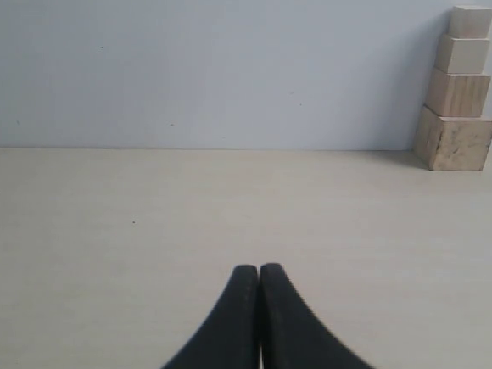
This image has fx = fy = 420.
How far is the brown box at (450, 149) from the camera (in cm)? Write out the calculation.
Physical span ≈ 8.0 cm
Edges: (447, 170), (457, 118)
Span in pixels = √((457 - 447)² + (170 - 118)²) = 53 px
Distance = focal length × physical span / span in pixels = 420 × 8.0 / 53 = 63.4 cm
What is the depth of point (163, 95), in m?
0.649
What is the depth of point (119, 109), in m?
0.660
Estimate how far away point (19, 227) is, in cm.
49.0
